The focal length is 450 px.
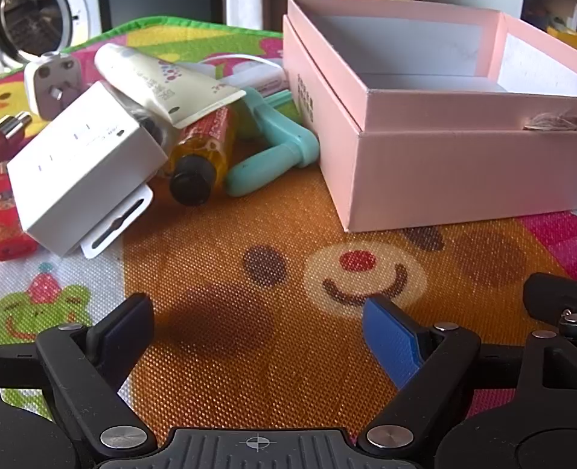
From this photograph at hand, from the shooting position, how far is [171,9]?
1.129 meters

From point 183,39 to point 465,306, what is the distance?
0.378 m

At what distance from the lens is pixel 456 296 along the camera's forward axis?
178mm

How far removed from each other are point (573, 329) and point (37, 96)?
325 mm

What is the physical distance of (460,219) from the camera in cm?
21.1

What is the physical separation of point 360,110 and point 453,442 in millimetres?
139

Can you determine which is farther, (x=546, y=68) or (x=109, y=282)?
(x=546, y=68)

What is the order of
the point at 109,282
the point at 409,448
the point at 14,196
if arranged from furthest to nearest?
1. the point at 14,196
2. the point at 109,282
3. the point at 409,448

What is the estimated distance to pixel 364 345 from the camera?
160mm

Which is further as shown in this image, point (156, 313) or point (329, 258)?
point (329, 258)

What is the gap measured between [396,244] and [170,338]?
0.350 feet

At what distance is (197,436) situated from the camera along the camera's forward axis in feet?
0.205

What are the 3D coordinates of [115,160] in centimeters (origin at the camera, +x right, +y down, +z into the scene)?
(-7.1, -3.0, 17.6)

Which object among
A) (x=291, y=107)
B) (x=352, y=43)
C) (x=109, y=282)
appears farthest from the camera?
(x=352, y=43)

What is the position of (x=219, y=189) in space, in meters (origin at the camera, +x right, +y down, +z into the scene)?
(-0.035, -0.023, 0.228)

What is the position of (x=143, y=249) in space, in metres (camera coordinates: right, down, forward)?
(-0.064, 0.007, 0.193)

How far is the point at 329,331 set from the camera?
0.538ft

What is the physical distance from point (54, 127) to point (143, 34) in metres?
0.271

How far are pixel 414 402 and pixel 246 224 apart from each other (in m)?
0.145

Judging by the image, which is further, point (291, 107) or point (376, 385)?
point (291, 107)

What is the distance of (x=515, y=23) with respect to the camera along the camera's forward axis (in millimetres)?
319

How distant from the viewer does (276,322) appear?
0.167 metres

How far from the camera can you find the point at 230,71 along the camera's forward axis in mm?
360
